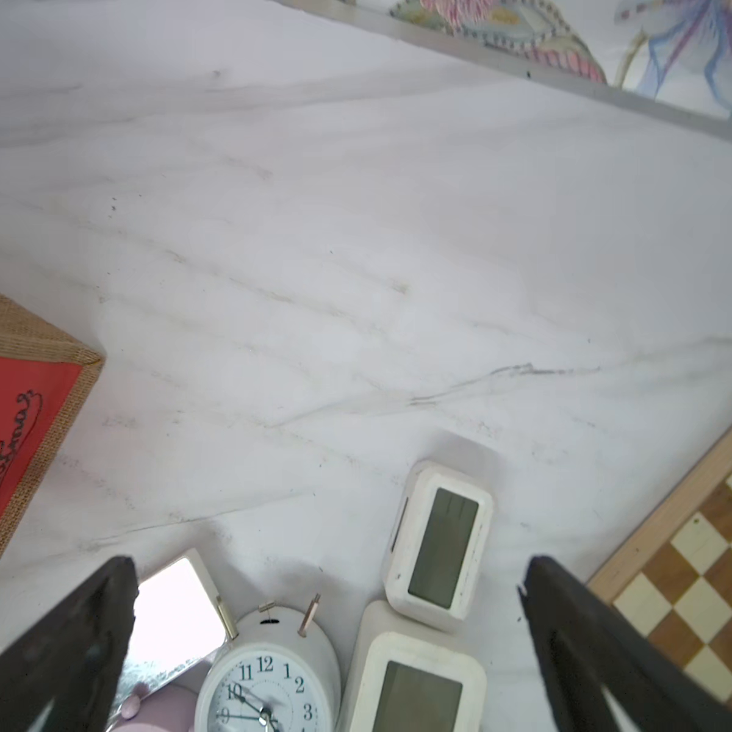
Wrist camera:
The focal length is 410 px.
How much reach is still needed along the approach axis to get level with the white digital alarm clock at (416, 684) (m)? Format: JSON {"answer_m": 0.070}
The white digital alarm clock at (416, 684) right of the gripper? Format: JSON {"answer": true}
